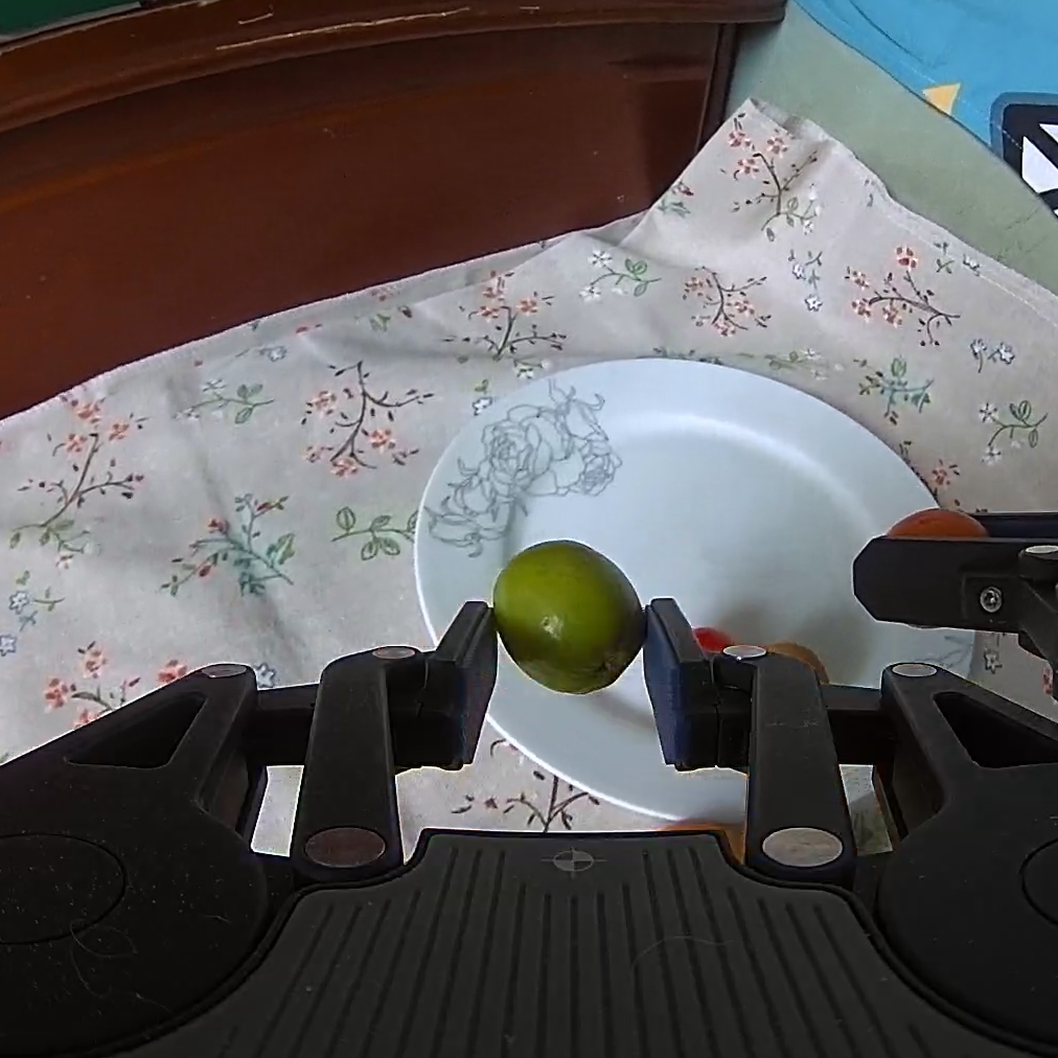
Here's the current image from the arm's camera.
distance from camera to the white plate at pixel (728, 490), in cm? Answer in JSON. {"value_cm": 30}
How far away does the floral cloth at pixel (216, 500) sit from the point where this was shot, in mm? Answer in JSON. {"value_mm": 273}
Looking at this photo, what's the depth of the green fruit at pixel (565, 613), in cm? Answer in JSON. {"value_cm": 14}
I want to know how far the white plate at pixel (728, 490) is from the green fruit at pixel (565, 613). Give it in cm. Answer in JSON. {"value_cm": 17}
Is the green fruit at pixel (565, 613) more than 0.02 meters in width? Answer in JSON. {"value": true}
